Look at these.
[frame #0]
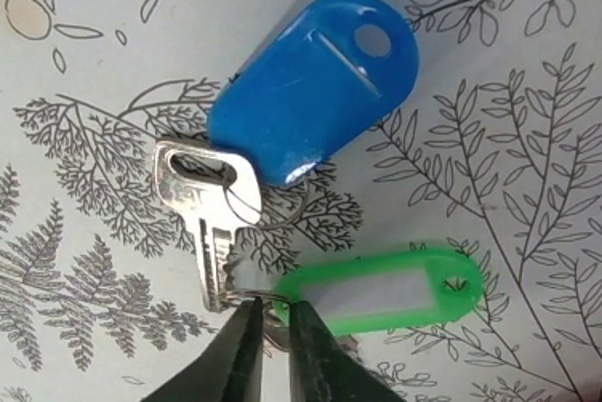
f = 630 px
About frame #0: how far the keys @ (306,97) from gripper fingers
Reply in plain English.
The gap between the jaw tips and the keys @ (306,97) is about 5.8 centimetres.
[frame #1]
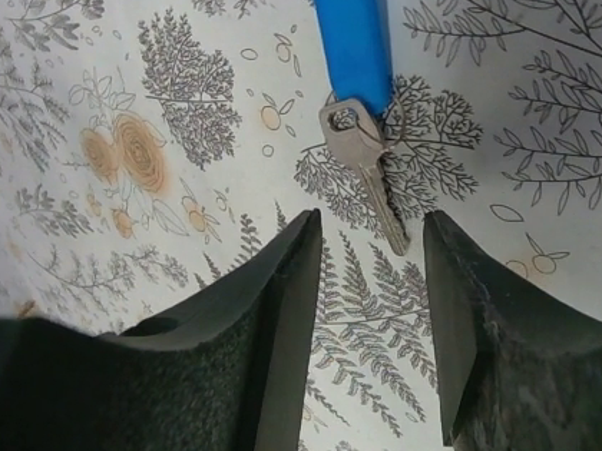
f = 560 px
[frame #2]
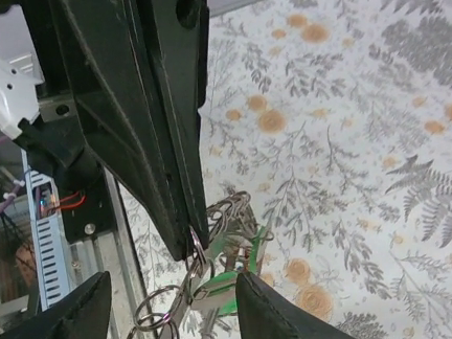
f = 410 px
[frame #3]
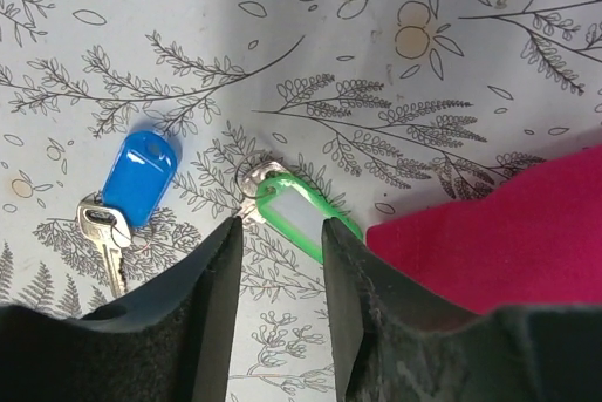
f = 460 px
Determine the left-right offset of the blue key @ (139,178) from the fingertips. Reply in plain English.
The lateral shift required before the jaws line up with the blue key @ (139,178) is 5.4 centimetres to the left.
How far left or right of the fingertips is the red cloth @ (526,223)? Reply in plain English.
Taken left-right from the claw, the red cloth @ (526,223) is located 7.6 centimetres to the right.
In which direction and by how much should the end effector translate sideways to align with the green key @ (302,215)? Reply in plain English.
Relative to the jaws, the side-to-side position of the green key @ (302,215) is 0.7 centimetres to the right.
